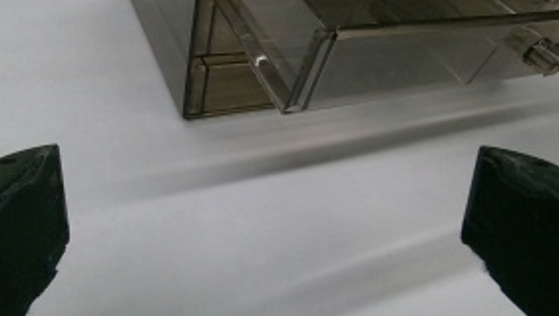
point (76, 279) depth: 15 cm.
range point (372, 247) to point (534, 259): 12 cm.
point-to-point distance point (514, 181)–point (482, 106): 24 cm.
